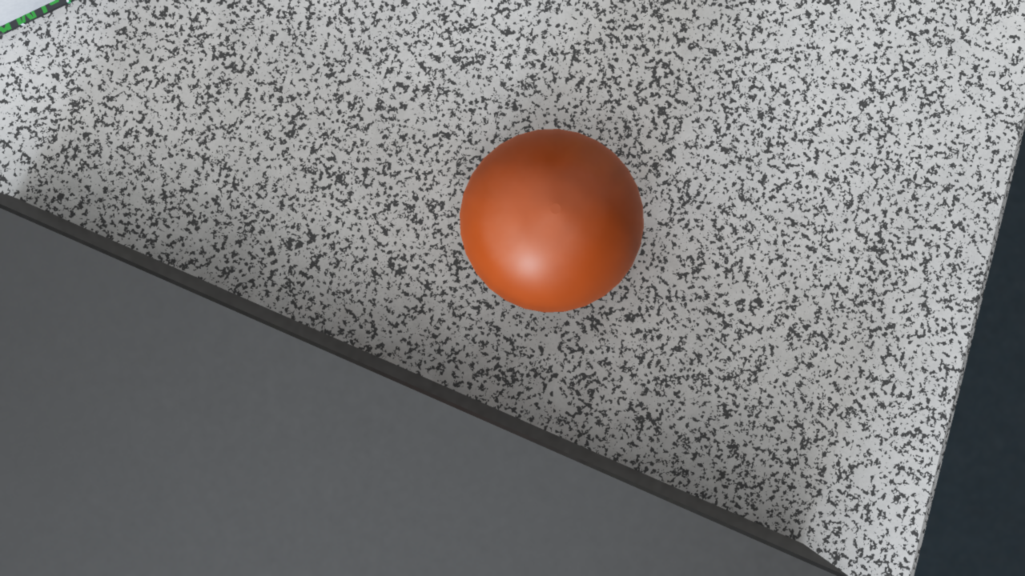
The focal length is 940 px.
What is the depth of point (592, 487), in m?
0.215
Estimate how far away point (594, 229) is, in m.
0.213
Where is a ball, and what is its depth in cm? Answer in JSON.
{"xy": [551, 220], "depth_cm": 21.1}
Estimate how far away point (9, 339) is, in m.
0.217
